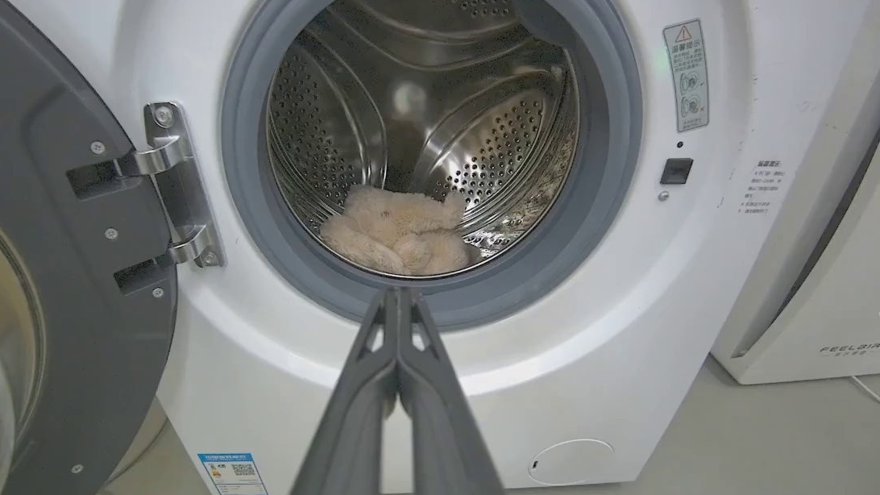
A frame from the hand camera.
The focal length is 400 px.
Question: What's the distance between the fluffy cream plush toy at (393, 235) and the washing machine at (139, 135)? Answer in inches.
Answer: 11.4 in

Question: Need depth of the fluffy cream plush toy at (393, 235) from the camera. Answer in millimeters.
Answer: 514 mm

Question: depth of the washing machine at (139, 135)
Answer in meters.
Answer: 0.301 m

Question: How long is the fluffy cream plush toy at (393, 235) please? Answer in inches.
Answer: 7.6 in

